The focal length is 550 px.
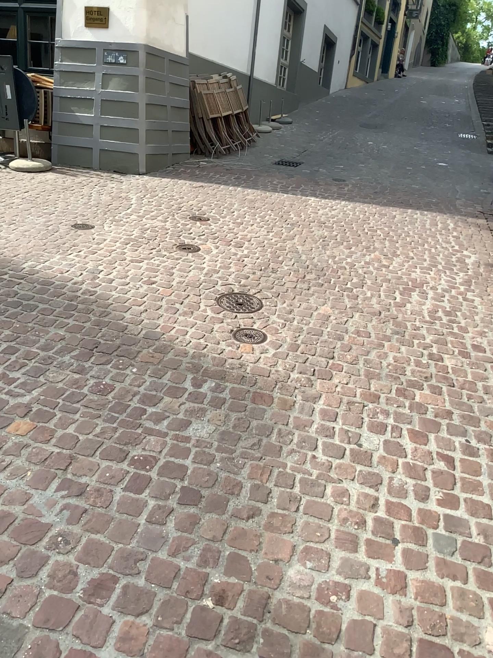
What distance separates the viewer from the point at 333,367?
2883 millimetres

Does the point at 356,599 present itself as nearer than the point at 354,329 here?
Yes

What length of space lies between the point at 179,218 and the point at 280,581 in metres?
3.74

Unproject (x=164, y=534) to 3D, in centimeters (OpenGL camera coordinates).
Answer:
(-27, -71, -181)

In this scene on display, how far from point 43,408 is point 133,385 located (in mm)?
416

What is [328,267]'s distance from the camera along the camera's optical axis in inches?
164

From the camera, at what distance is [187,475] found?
208cm

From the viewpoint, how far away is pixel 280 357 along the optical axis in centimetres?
293

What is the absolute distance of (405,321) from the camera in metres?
3.44

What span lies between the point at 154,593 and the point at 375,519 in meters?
0.82

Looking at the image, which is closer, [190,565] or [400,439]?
[190,565]

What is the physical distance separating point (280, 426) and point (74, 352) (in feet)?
3.73

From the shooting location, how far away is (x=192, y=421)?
7.84 feet

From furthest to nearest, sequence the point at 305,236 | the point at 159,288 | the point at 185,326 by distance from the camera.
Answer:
1. the point at 305,236
2. the point at 159,288
3. the point at 185,326

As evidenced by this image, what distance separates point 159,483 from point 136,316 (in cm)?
136

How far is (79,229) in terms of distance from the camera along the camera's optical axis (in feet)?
14.9

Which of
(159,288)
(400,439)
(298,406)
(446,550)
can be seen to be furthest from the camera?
(159,288)

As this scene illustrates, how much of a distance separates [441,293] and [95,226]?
283cm

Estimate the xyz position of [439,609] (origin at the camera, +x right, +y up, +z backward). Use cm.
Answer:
(59, -87, -166)

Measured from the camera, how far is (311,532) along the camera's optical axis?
1.88m

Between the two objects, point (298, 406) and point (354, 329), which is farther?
point (354, 329)

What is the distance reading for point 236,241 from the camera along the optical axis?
4.50 metres

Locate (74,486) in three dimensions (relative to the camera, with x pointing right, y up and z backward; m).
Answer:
(-0.62, -0.59, -1.97)
